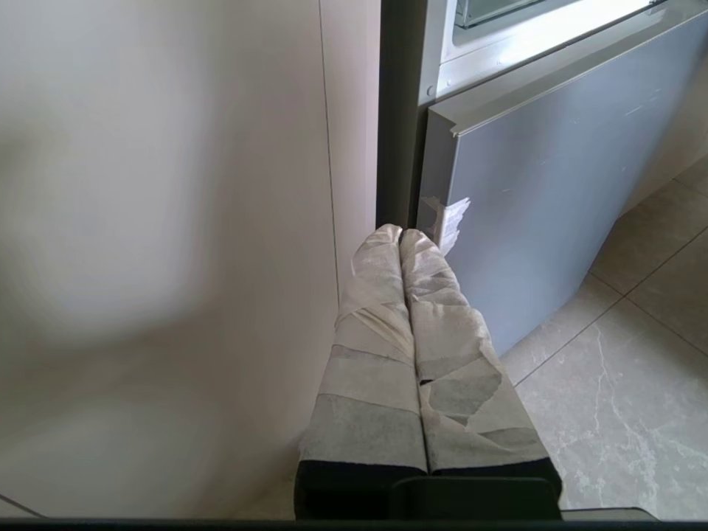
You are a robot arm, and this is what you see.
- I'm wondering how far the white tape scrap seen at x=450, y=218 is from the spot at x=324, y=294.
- approximately 21.1 cm
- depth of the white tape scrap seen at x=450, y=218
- approximately 59.3 cm
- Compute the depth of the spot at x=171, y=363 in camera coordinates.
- approximately 56.9 cm
